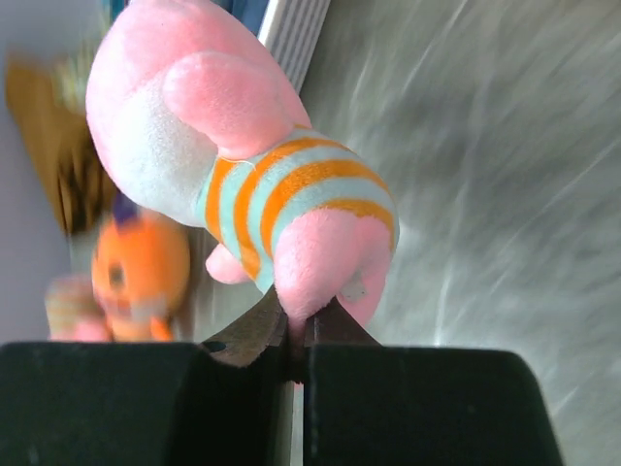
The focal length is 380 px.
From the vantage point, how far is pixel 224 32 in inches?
5.62

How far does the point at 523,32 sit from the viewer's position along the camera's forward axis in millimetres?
258

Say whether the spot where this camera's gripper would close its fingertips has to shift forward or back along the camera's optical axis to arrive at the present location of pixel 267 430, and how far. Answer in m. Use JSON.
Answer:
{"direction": "back", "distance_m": 0.087}

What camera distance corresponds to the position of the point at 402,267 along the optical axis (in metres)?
0.308

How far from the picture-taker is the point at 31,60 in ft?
1.965

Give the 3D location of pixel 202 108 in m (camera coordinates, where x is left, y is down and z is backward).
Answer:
(0.041, -0.044, -0.136)

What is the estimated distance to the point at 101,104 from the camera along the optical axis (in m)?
0.150

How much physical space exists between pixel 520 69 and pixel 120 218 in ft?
1.261

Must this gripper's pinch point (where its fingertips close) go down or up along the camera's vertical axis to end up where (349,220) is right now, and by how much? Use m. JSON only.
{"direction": "up", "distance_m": 0.022}

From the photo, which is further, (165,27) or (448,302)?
(448,302)

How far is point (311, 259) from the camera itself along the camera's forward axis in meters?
0.115

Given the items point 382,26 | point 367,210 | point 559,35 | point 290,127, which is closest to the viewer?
point 367,210

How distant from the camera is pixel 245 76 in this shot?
0.451 ft

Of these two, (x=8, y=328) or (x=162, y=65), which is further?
(x=8, y=328)

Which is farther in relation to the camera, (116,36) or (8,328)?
(8,328)

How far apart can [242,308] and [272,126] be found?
0.994ft

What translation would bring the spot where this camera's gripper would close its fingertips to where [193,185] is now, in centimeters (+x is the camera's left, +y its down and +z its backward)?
(4.7, -3.7, -1.0)

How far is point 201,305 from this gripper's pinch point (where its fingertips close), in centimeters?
33.9

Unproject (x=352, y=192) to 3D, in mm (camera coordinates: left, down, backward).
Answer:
(-12, -13, -129)

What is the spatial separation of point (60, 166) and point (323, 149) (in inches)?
20.76

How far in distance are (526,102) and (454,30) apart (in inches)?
3.12

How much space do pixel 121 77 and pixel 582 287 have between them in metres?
0.276

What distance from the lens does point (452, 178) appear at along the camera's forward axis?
0.285 m

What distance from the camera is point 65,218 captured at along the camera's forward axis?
1.897 feet

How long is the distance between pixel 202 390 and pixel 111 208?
61.5 cm

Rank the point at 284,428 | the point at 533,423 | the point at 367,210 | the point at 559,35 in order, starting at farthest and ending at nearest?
the point at 559,35, the point at 367,210, the point at 284,428, the point at 533,423

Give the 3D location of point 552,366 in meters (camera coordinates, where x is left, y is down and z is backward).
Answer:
(-0.153, 0.089, -0.247)
